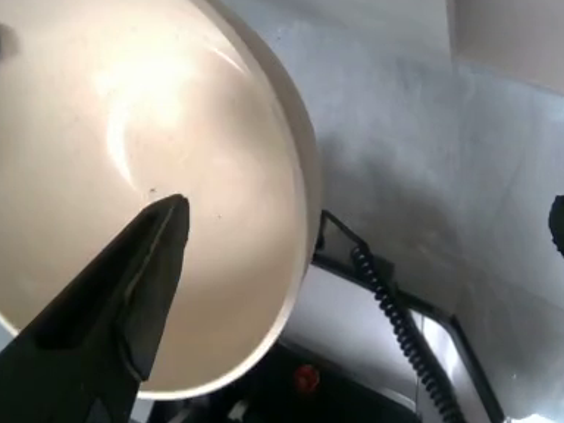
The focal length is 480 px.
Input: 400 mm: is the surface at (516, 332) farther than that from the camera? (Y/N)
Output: Y
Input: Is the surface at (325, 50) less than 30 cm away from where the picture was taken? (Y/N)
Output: N
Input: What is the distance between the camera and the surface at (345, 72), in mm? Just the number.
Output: 726
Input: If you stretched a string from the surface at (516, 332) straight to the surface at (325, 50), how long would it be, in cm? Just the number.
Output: 50.0
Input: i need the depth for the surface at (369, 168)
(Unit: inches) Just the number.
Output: 28.2
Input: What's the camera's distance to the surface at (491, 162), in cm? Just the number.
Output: 64.9
